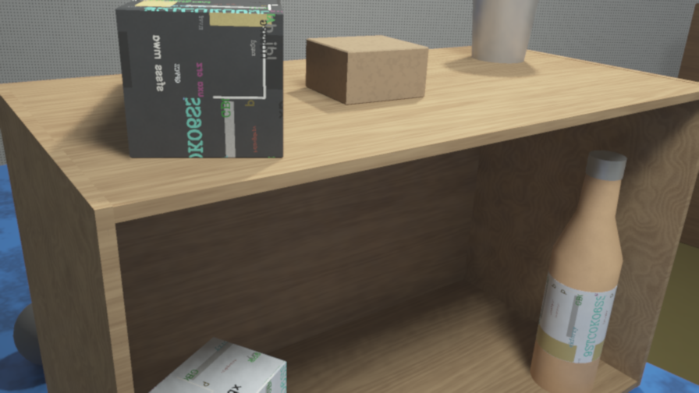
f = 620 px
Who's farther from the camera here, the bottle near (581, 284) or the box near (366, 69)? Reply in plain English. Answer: The bottle is further away.
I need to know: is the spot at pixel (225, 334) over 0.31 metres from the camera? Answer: Yes
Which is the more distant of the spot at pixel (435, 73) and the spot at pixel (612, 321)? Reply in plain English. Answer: Farther: the spot at pixel (612, 321)
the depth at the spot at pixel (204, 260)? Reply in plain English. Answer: Approximately 0.545 metres.
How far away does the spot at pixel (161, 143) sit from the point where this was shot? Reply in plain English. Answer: Somewhere near 0.282 metres.
